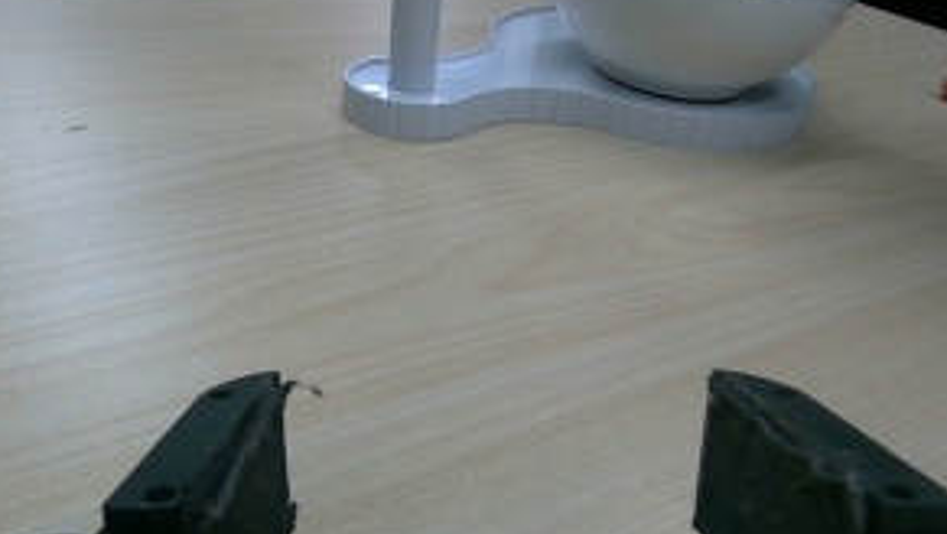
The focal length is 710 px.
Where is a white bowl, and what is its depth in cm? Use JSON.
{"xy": [691, 37], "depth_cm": 28.3}
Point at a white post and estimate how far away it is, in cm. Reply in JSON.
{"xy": [411, 60], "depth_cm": 28.9}
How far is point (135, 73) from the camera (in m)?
0.31
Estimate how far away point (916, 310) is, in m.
0.23
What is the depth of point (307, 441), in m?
0.16
